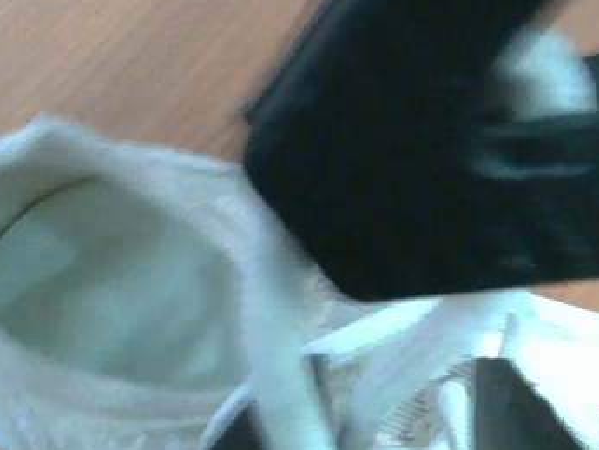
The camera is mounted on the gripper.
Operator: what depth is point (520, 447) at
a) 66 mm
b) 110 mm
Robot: a
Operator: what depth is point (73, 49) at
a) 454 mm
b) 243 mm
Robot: b
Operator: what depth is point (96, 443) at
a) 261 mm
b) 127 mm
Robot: b
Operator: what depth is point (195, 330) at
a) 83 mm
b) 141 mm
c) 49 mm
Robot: b
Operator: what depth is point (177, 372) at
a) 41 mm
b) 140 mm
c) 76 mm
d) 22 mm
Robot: b
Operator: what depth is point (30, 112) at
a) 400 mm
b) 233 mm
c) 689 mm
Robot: b
